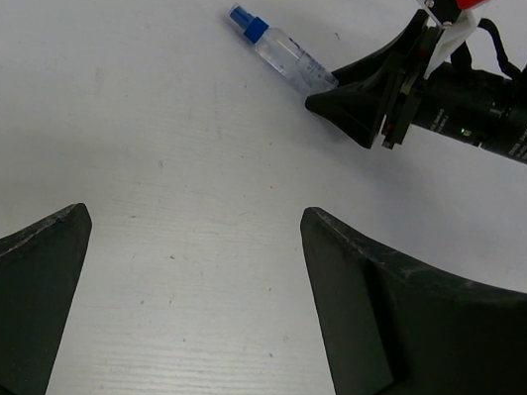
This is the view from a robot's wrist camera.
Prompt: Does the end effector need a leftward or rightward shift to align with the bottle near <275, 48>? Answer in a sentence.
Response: In the photo, the bottle near <275, 48> is found to the right of the gripper.

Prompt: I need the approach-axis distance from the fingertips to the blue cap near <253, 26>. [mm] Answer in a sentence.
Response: The approach depth from the fingertips to the blue cap near <253, 26> is about 272 mm.

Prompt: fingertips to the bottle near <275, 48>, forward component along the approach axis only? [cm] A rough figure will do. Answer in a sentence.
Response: Along where the gripper points, the separation between its tips and the bottle near <275, 48> is 26 cm.

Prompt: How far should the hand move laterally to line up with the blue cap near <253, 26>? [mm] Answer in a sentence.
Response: Lining my fingers up with the blue cap near <253, 26> takes a sideways move of 48 mm right.

